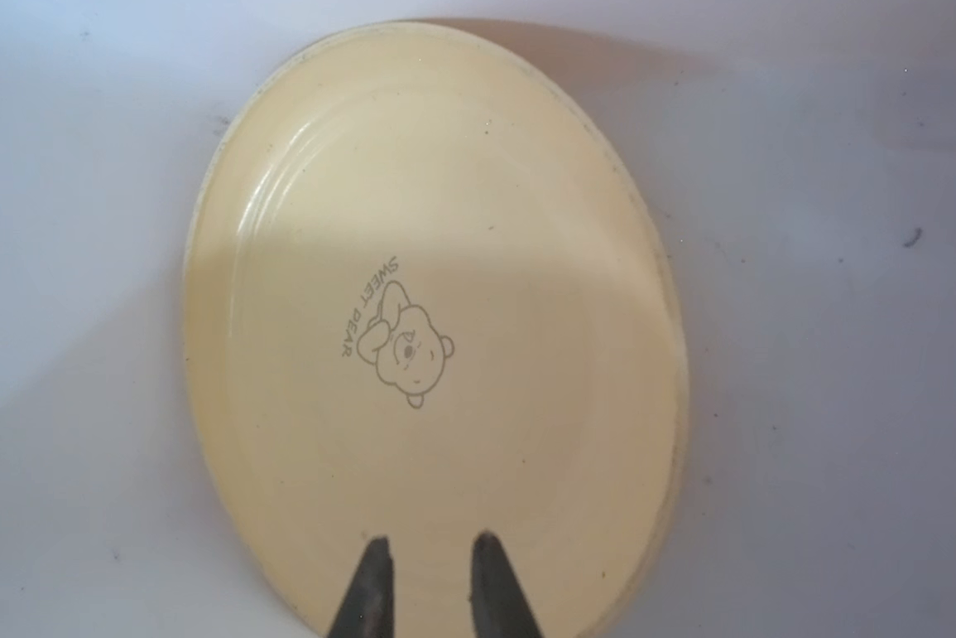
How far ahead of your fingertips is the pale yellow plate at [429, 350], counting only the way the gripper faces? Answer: 0.097 m
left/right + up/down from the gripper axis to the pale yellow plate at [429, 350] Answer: 0.002 m to the right, 0.029 m down
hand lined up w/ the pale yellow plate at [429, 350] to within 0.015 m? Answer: no
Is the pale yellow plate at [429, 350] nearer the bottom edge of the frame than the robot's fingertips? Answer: no
